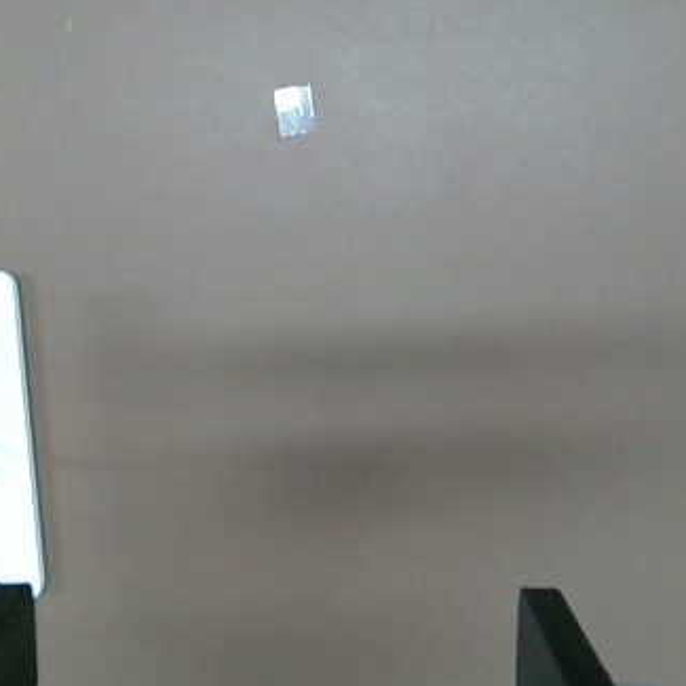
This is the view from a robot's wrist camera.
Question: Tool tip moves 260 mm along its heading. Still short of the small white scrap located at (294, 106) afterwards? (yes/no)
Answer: Yes.

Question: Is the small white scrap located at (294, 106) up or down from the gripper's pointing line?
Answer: Up.

